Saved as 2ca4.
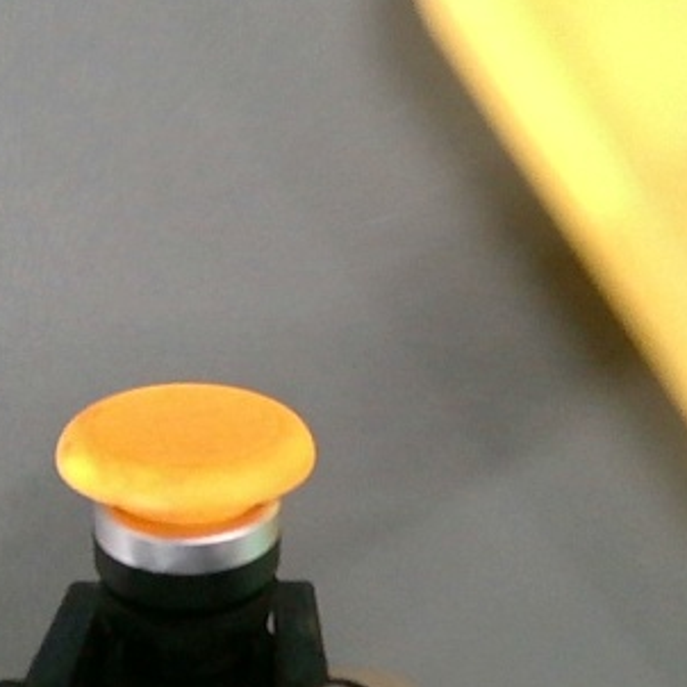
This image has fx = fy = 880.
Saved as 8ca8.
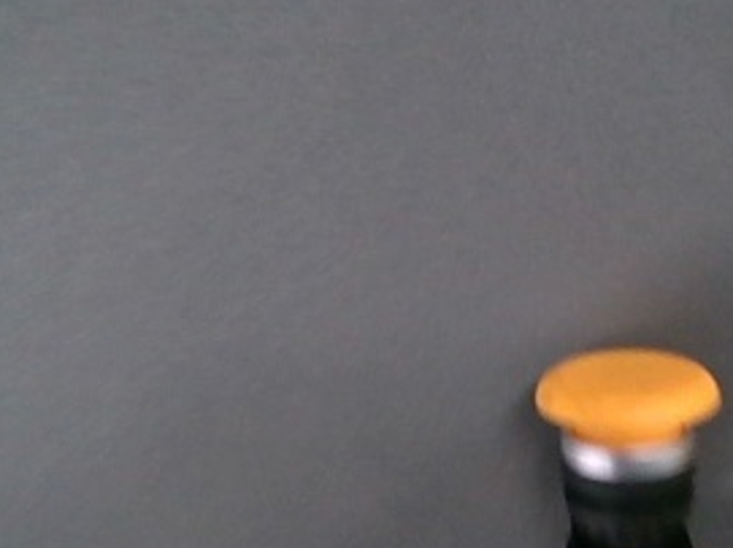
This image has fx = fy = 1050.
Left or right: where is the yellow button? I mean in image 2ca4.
left
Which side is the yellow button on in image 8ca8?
right
